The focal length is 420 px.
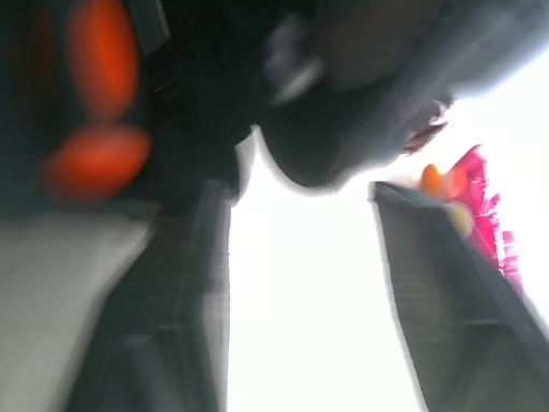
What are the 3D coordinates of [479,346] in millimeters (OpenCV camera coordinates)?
(30, 20, 61)

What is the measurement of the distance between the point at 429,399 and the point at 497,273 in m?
0.02

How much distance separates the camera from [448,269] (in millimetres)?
68

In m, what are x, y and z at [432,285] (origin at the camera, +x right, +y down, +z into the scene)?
(0.026, 0.013, 0.069)

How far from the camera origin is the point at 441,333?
0.218 ft

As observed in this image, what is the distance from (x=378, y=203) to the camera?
94 mm

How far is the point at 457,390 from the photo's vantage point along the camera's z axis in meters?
0.07

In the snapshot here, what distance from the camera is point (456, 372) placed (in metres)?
0.07

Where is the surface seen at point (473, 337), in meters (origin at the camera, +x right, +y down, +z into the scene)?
(0.029, 0.019, 0.061)

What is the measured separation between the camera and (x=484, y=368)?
0.06 meters

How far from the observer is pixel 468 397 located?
0.210 ft

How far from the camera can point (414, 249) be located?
0.249ft

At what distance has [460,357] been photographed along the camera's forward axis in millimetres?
64
